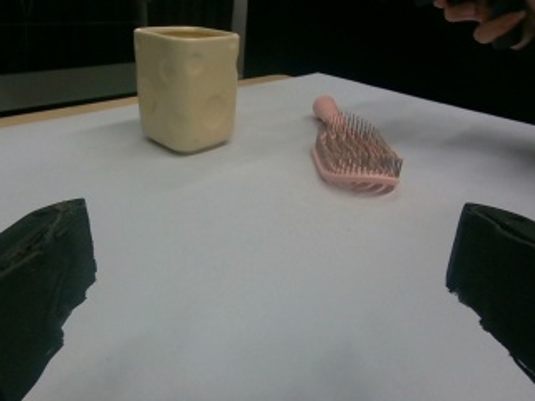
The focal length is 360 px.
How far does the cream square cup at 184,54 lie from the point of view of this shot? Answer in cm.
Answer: 31.4 cm
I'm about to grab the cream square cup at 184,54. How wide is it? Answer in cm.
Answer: 9.9 cm
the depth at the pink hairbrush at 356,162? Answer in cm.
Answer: 34.2 cm
